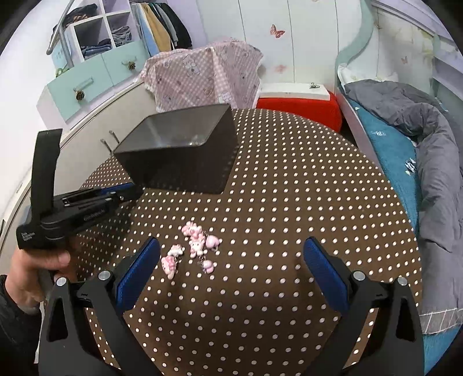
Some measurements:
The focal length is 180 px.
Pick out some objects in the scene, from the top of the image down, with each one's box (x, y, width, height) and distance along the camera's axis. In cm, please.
pink checkered cloth: [137, 40, 126, 73]; 77.3 cm
teal drawer: [102, 40, 47, 45]; 69.1 cm
red stool: [257, 92, 85, 40]; 111.8 cm
black plastic box: [114, 104, 124, 90]; 15.5 cm
pink charm: [181, 221, 15, 15]; 16.8 cm
pink charm: [189, 233, 16, 26]; 15.5 cm
pink charm: [205, 235, 15, 14]; 15.3 cm
pink charm: [167, 244, 16, 13]; 15.4 cm
pink charm: [161, 255, 16, 25]; 14.7 cm
pink charm: [202, 260, 12, 14]; 13.9 cm

